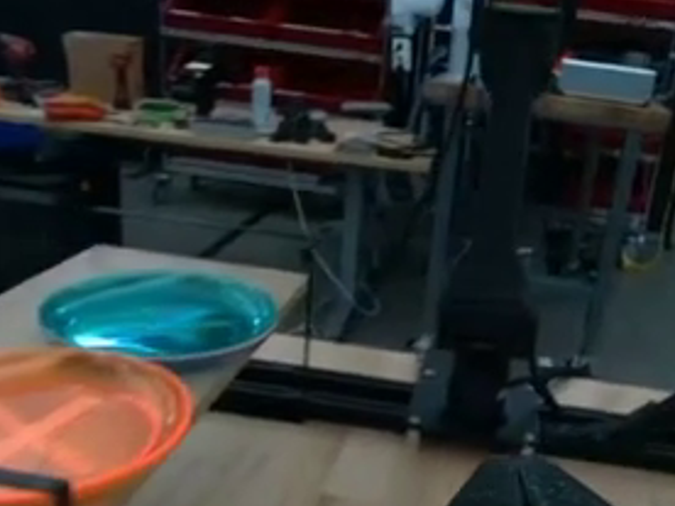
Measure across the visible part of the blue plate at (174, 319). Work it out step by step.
True span ≈ 14.9 cm
Edge pixels: (40, 310), (271, 325)
Span in the image = √((271 − 40)² + (325 − 310)²) = 231 px
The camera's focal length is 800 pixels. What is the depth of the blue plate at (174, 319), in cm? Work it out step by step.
Depth = focal length × true span ÷ span in the image = 800 × 14.9 ÷ 231 = 51.6 cm
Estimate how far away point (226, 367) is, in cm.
50.5
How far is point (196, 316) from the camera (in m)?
0.554
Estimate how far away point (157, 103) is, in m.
3.305
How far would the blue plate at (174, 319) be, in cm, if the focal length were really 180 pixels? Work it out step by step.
Depth = focal length × true span ÷ span in the image = 180 × 14.9 ÷ 231 = 11.6 cm
